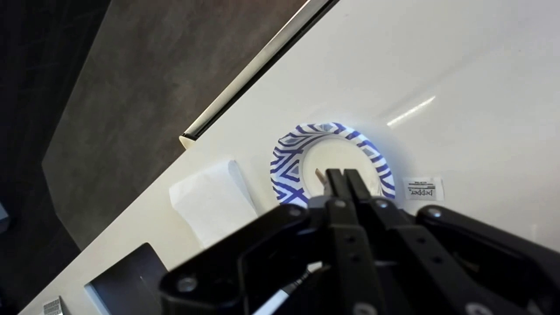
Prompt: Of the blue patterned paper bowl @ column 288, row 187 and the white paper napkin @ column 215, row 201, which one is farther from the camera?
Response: My answer is the white paper napkin.

